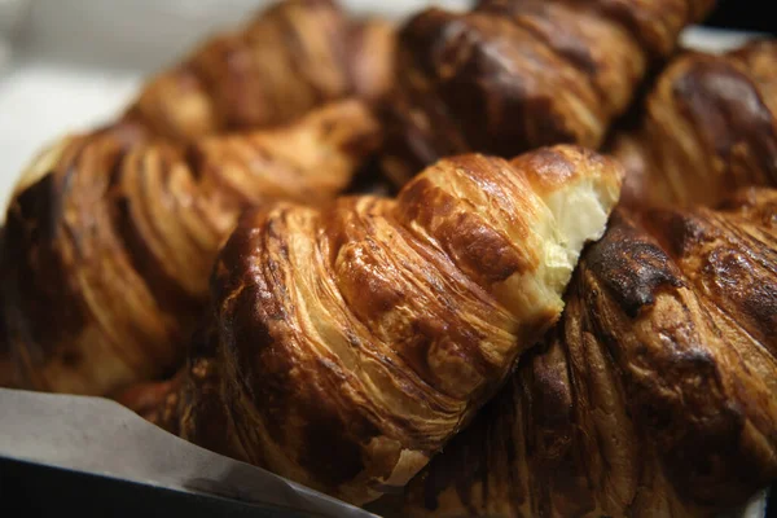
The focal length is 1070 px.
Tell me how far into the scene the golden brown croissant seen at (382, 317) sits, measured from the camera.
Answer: Approximately 23.8 cm.
